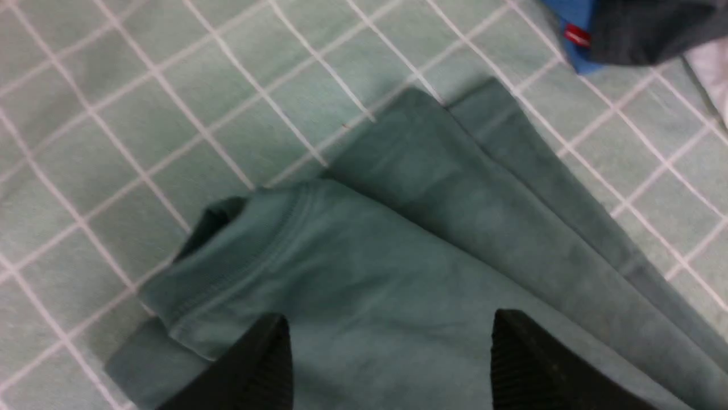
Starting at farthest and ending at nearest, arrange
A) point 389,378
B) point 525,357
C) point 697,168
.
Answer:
point 697,168
point 389,378
point 525,357

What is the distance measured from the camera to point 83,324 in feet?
0.829

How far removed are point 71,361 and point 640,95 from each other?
1.114 feet

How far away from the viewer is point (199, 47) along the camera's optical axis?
291 mm

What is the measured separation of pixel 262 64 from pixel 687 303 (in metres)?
0.267

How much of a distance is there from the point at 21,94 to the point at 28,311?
4.58 inches

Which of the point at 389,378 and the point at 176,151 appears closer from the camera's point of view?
the point at 389,378

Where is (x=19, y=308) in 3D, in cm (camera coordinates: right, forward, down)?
(-17.3, 25.2, 4.6)

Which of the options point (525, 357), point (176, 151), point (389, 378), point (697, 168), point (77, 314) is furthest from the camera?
point (697, 168)

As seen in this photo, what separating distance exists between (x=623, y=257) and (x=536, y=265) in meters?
0.049

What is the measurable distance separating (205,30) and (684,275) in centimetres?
29.9

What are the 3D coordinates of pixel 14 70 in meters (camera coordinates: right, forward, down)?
(-0.196, 0.280, -0.078)

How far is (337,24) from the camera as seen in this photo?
0.303 meters

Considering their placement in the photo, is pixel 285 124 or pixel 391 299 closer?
pixel 391 299

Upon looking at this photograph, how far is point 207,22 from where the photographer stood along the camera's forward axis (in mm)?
295

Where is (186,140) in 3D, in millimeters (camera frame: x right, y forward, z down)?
(-101, 279, -40)

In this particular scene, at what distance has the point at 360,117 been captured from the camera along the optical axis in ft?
0.951

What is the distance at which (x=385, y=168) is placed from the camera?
0.924 ft

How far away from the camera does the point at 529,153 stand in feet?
0.945

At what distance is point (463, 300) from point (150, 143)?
0.182 meters

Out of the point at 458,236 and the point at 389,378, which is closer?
the point at 389,378

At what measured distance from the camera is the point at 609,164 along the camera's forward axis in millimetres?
296

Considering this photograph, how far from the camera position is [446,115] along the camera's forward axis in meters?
0.291
